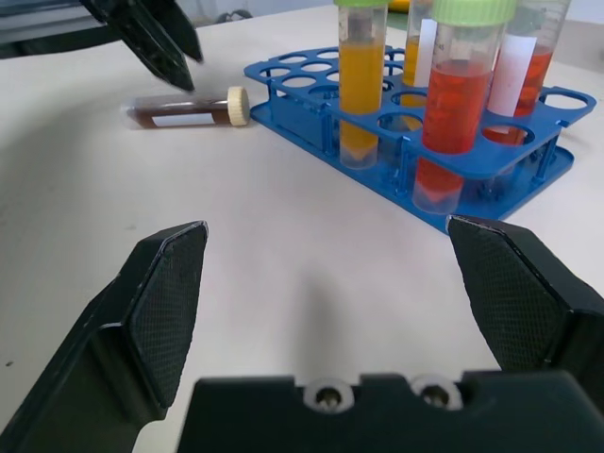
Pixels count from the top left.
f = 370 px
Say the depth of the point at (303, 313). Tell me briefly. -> The camera is 174 mm from the point at (303, 313).
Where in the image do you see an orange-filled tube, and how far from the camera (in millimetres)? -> (362, 80), 227 mm
